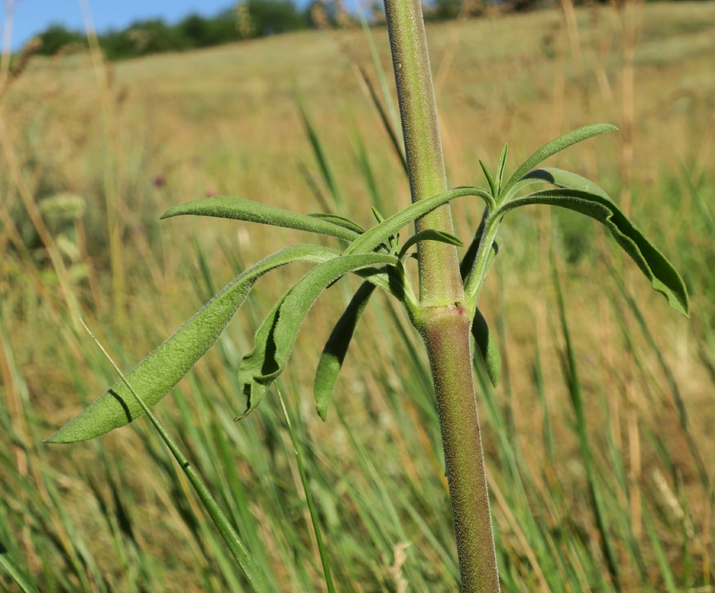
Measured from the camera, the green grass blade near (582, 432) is 299 mm away.
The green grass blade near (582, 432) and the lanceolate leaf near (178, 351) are 166 mm apart.
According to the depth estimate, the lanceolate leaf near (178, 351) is 166 mm from the camera.
